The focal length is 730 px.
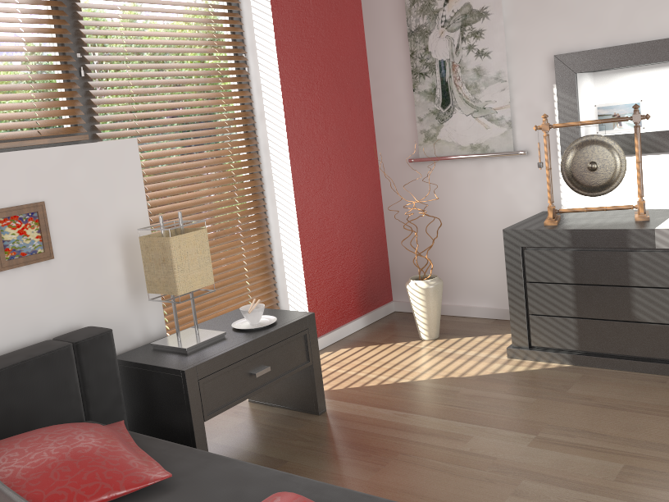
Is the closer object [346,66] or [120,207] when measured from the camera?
[120,207]

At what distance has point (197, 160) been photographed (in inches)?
137

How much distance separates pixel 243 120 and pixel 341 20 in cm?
86

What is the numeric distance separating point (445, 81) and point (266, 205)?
1178 millimetres

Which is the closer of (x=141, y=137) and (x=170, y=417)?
(x=170, y=417)

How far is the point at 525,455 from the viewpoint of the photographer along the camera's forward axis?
2.47 metres

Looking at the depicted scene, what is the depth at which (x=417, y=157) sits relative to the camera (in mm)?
4127

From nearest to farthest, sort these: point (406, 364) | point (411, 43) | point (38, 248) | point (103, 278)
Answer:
point (38, 248) → point (103, 278) → point (406, 364) → point (411, 43)

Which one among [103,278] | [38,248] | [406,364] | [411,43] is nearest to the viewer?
[38,248]

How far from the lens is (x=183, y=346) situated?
262cm

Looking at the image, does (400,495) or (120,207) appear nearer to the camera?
(400,495)

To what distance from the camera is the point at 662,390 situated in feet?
9.38

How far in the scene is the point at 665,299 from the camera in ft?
9.67

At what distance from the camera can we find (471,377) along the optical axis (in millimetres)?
3216

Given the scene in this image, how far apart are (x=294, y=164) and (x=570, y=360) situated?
1.61 m

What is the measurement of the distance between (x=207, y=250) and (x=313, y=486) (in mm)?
1138

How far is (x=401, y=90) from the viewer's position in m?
4.10

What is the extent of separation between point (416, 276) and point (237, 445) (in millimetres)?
1453

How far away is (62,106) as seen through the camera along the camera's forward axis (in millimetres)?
2818

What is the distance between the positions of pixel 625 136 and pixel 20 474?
290 cm

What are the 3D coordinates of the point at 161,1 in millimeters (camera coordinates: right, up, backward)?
(-774, 1120, -3222)

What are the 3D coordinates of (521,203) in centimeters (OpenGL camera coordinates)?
(98, 25, -381)

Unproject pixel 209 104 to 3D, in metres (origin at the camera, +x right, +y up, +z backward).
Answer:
(-0.60, 0.70, -3.44)
